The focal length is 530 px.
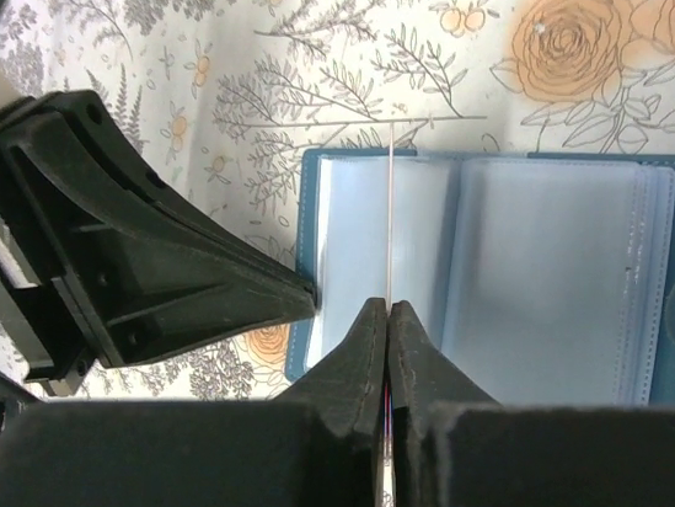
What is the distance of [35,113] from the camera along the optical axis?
7.65 inches

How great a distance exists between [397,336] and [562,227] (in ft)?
0.286

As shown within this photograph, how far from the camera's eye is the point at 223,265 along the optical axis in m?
0.211

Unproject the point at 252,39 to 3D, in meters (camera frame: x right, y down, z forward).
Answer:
(-0.042, -0.108, 0.271)

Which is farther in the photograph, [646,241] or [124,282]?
[124,282]

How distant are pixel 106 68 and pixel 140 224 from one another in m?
0.211

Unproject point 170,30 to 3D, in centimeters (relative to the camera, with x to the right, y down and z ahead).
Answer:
(-9.6, -12.9, 31.5)

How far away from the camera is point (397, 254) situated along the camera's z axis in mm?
201

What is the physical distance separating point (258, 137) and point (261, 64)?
3.6 centimetres

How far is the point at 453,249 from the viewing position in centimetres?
19.1

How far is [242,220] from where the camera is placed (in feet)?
0.886

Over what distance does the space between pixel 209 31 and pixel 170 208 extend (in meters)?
0.130

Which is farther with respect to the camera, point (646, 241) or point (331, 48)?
point (331, 48)

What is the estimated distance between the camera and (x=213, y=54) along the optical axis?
290 mm

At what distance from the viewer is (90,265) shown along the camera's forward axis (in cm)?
20.4

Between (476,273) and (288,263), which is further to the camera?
(288,263)

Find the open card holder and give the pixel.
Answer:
(555,265)

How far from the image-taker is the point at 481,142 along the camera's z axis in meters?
0.191
